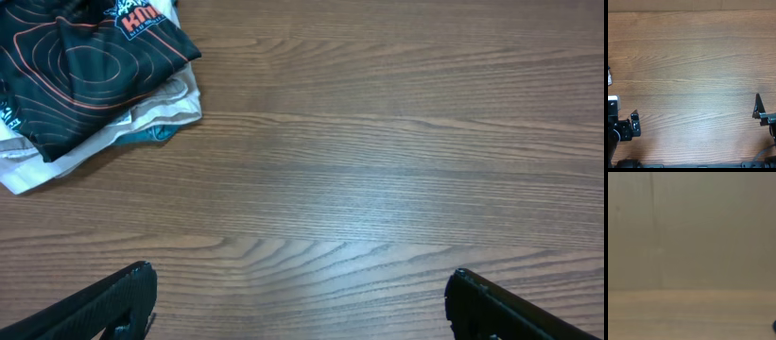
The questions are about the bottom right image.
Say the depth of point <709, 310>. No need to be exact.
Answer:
57 cm
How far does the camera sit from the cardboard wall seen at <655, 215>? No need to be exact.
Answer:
60 cm
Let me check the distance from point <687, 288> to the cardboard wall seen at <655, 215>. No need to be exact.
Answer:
23 cm
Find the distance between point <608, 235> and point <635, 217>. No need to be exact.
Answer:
10 cm
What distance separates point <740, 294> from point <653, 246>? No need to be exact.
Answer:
28 cm
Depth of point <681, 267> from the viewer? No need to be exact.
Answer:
65 cm
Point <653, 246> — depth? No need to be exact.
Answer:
63 cm
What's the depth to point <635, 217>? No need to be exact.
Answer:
60 cm
